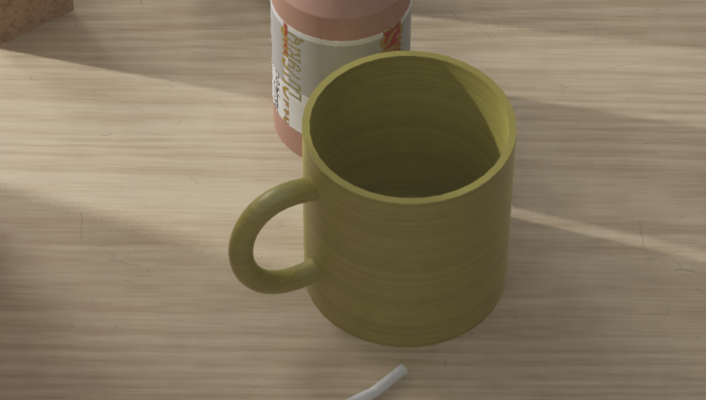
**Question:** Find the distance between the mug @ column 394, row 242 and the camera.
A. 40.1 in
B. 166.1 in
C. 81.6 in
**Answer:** A. 40.1 in

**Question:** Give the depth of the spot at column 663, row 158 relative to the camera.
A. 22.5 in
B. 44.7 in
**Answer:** B. 44.7 in

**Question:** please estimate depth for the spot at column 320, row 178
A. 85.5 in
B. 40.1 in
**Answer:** B. 40.1 in

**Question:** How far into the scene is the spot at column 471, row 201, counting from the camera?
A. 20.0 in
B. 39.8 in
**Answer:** B. 39.8 in

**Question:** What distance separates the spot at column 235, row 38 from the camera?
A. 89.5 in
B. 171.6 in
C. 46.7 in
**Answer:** C. 46.7 in

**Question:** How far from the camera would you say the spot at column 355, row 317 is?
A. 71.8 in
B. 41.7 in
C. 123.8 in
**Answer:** B. 41.7 in

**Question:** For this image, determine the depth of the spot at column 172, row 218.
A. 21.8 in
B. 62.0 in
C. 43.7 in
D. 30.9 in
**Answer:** C. 43.7 in

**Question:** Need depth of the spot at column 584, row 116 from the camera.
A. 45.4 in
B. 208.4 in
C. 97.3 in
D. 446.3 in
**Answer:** A. 45.4 in

